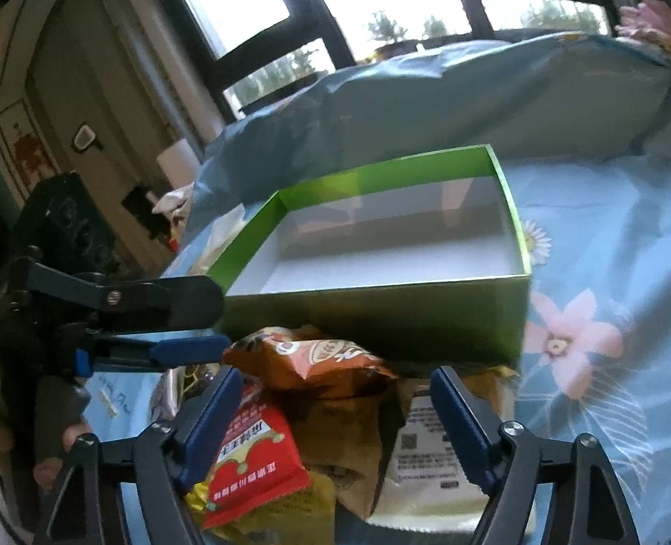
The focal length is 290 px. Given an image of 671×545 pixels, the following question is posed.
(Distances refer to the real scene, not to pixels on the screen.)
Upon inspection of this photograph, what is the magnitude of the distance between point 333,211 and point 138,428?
1.128 feet

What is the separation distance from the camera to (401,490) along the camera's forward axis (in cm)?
10.6

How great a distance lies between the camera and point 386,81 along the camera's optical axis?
1.406 feet

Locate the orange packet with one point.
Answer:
[310, 360]

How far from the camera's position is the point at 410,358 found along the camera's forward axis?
0.187 m

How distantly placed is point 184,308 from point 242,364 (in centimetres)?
8.9

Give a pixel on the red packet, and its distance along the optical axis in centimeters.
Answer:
[253,459], 10.9 centimeters

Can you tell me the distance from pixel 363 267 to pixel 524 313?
17.8cm

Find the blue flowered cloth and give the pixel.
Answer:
(622, 232)

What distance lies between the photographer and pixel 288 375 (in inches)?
5.47

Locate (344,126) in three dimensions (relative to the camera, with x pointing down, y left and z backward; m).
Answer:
(-0.271, -0.017, -0.492)

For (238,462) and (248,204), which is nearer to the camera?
(238,462)

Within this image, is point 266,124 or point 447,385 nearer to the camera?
point 447,385

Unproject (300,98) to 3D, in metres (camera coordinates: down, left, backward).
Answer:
(-0.355, 0.070, -0.516)

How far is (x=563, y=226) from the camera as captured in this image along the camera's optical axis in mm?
211

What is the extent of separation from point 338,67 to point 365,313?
1.173 m

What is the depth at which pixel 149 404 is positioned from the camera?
9.65 inches

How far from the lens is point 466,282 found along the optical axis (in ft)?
0.427

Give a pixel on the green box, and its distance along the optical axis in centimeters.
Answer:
(385, 303), 16.1 centimeters

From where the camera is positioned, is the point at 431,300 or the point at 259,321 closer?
the point at 431,300

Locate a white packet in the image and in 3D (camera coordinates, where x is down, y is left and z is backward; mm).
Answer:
(428, 454), at (85, -44, -113)

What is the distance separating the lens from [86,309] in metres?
0.068
